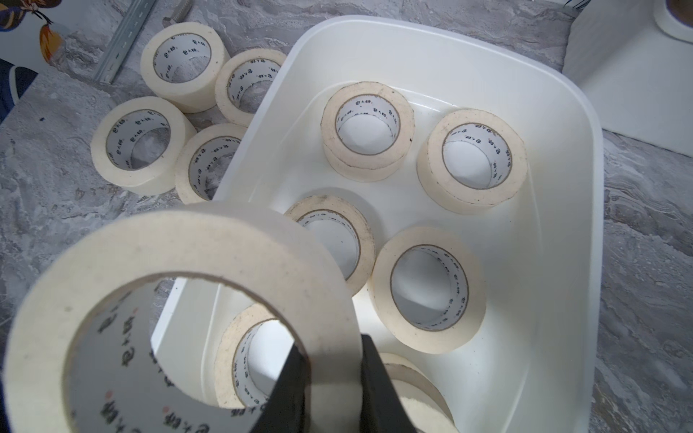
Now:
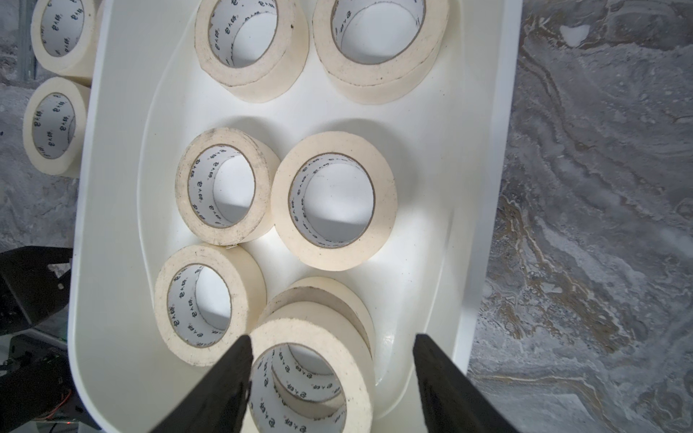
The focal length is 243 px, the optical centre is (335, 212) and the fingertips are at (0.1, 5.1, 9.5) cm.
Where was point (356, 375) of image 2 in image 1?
out of view
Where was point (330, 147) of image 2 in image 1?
[434, 241]
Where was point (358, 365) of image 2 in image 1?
out of view
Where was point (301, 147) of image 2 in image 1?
[408, 234]
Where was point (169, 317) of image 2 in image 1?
[232, 375]
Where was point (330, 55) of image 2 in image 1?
[440, 170]
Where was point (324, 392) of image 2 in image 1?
out of view
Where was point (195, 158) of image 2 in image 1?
[301, 215]
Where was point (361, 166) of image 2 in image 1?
[458, 263]
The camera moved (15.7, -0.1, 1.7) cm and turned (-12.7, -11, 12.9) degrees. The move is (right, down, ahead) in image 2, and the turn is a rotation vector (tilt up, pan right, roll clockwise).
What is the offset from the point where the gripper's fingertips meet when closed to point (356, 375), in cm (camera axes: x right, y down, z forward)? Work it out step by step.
In image 1: out of view, so can't triangulate
Depth by eye ≈ 17.5 cm
Right of the camera ≈ 1.5 cm
Down from the camera ≈ 11.0 cm
From the fingertips = (right, down, depth) - fingertips = (1.5, 11.0, 17.5) - (0.1, 5.1, 9.5) = (1.4, 5.9, 8.0) cm
Would closing now pinch that exact spot? no
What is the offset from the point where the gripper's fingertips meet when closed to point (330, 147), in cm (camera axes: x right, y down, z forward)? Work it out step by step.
In image 1: (434, 241)
Lens distortion: small
With the camera's turn undone = (434, 241) rotated by (12.7, 11, -12.9) degrees = (493, 156)
Disparity in x = 493 - 330 = 163 px
Pixels from centre = 493 - 335 = 158 px
Depth = (focal length · move right - pixels from centre · move ahead) / disparity = (243 · 15.7 - 158 · 1.7) / 163 = (3815.1 - 268.6) / 163 = 3546.5 / 163 = 21.8 cm
Right of the camera ≈ -0.5 cm
Down from the camera ≈ -5.4 cm
From the fingertips = (right, down, depth) - fingertips = (-0.5, -5.4, 21.8) - (0.1, 5.1, 9.5) = (-0.6, -10.5, 12.3) cm
Would closing now pinch that exact spot? no
